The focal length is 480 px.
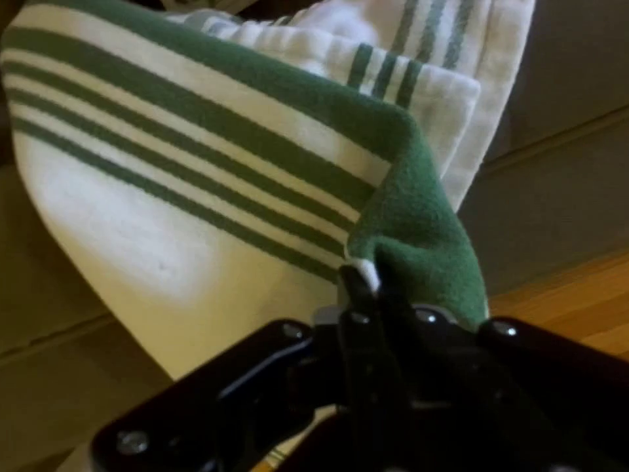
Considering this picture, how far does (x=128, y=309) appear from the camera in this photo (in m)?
0.20

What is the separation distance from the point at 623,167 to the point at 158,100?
0.22m

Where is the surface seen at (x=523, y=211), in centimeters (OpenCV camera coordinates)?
(10.4, -1.2, 24.9)

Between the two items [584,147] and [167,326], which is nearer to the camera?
[167,326]

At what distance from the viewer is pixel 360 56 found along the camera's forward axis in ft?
0.69

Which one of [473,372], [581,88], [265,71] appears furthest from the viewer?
[581,88]

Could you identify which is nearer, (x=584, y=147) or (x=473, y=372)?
(x=473, y=372)

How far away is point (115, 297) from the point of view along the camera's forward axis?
0.20 m

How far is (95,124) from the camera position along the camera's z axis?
0.20 metres

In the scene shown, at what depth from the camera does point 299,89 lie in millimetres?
190

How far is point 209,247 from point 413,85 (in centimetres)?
11.0

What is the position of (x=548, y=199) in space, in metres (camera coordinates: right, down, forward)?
(0.116, -0.018, 0.248)

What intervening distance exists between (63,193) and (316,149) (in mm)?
109

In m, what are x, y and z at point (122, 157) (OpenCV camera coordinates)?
(-0.082, -0.033, 0.200)

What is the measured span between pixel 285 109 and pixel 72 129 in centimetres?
9.4

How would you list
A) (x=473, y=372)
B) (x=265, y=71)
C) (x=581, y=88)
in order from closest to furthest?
1. (x=473, y=372)
2. (x=265, y=71)
3. (x=581, y=88)

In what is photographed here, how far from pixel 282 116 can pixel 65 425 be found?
8.34 inches

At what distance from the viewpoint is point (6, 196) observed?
22.8cm

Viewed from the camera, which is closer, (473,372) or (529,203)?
(473,372)

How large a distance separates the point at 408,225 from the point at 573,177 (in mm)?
123

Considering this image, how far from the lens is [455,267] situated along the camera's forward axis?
0.17 meters

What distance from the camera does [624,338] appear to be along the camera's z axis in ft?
3.26

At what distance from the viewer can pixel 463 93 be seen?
0.21m
